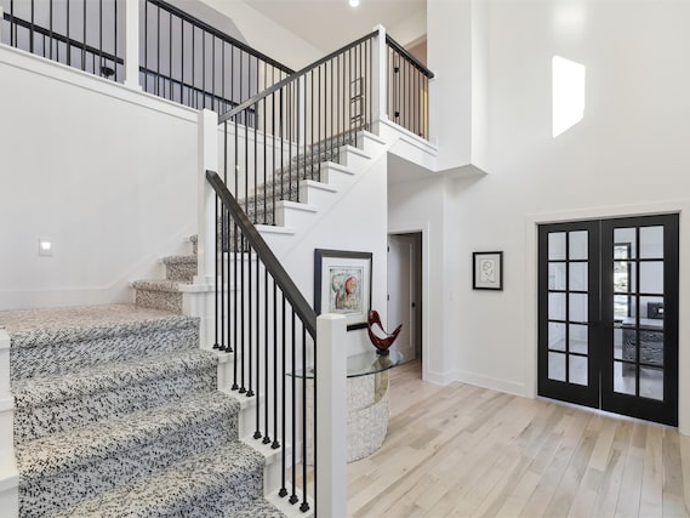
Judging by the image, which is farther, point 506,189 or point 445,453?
point 506,189

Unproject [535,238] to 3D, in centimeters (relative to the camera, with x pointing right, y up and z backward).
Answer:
(217, 24, -399)

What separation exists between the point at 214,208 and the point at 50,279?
61.8 inches

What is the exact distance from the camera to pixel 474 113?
4.12 meters

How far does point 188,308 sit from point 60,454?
903 millimetres

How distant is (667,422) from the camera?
317 centimetres

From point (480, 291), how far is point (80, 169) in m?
4.20

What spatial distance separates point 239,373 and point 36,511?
3.23 feet

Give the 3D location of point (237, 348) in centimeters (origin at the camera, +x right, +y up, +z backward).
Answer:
(-60, -51, -206)

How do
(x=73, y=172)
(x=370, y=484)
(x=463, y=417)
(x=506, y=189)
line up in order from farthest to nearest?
(x=506, y=189) → (x=463, y=417) → (x=73, y=172) → (x=370, y=484)

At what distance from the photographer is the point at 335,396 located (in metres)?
1.39

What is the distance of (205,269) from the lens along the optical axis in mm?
2196

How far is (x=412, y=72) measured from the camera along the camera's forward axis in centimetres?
433

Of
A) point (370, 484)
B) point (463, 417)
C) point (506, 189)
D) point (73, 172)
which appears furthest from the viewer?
point (506, 189)

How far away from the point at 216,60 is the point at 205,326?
580cm

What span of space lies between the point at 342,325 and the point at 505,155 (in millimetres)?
3729

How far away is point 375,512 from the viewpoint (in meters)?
2.16

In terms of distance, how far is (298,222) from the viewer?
2793 mm

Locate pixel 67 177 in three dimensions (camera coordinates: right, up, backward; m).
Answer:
(-2.13, 0.63, -2.87)

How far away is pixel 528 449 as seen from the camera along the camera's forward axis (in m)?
2.83

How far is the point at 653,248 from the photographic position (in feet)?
10.7

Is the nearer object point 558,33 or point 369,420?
point 369,420

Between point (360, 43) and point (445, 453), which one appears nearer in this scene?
point (445, 453)
